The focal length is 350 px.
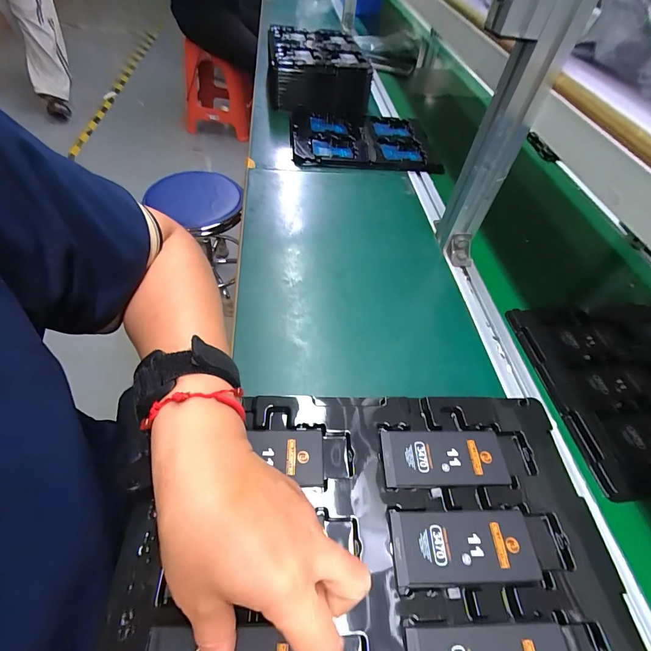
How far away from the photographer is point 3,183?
16.4 centimetres

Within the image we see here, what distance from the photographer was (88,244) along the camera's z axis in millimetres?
206

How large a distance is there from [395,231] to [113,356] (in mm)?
399

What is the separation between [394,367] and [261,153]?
523 mm

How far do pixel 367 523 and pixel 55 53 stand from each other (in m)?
2.597

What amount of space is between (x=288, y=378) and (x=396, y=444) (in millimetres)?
138

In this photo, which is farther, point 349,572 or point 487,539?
point 487,539

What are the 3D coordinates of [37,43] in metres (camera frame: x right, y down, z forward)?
(-1.419, -1.389, 1.717)

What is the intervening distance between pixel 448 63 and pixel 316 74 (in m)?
0.759

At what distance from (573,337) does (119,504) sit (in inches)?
19.45

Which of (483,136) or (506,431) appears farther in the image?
(483,136)

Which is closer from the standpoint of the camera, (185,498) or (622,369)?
(185,498)

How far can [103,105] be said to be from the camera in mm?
2105

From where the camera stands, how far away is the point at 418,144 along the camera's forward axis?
27.52 inches

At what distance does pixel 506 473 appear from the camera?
0.276 meters

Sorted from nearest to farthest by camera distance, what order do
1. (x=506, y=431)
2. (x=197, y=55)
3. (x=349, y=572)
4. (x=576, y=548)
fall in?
1. (x=349, y=572)
2. (x=576, y=548)
3. (x=506, y=431)
4. (x=197, y=55)

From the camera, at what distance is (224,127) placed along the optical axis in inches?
81.44

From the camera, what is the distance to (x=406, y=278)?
47.4 centimetres

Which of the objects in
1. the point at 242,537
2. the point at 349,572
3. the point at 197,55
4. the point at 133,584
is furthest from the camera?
the point at 197,55

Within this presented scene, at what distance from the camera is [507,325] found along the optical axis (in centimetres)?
44.5

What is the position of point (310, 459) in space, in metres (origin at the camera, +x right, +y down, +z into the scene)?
(-0.012, 0.105, 0.272)

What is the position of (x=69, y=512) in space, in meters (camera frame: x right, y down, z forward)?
(-0.135, 0.098, 0.183)

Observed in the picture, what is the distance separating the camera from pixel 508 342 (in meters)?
0.431
